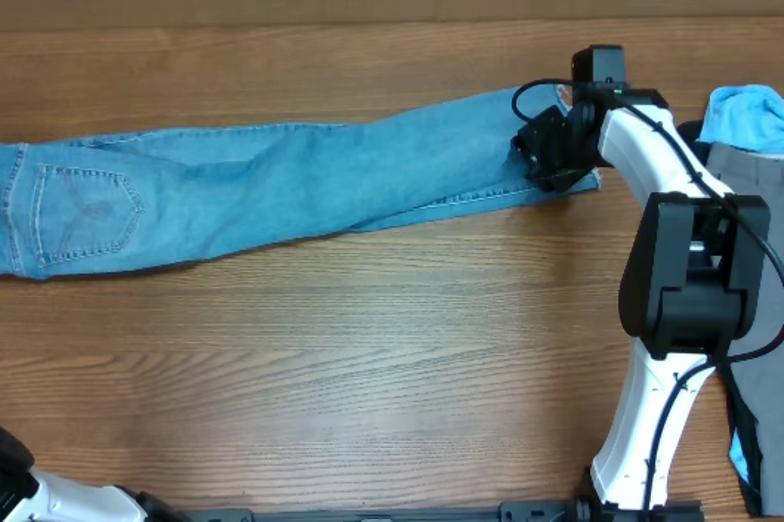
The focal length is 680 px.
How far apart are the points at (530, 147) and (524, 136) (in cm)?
1.6
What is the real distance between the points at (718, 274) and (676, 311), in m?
0.05
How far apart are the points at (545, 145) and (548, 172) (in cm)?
3.7
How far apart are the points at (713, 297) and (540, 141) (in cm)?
38.6
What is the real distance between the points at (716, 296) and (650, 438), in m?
0.15
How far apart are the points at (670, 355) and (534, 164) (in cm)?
38.3
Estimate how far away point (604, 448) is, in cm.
68.8
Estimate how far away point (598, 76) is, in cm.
78.0
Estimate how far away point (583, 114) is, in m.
0.73
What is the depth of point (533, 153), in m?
0.89
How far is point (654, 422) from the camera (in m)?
0.61
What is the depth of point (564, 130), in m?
0.85
